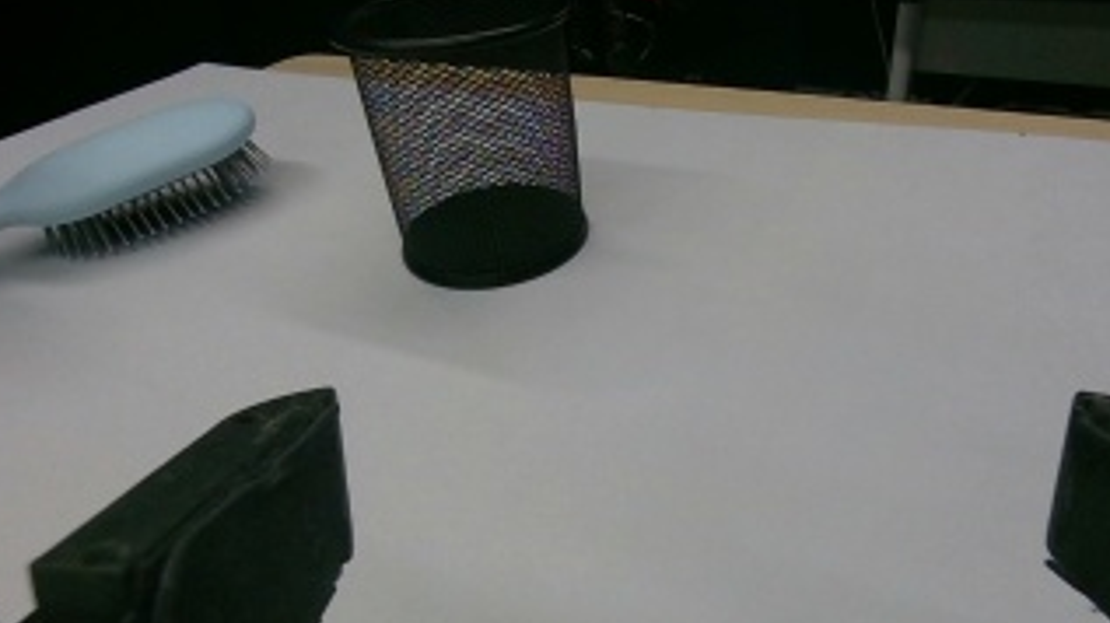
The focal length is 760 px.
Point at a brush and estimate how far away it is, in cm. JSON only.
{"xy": [159, 169], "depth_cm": 35.5}
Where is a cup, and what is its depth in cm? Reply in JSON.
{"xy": [453, 47], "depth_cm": 25.2}
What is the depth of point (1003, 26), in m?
1.440
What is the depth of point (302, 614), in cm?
7.7
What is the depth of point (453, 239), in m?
0.300
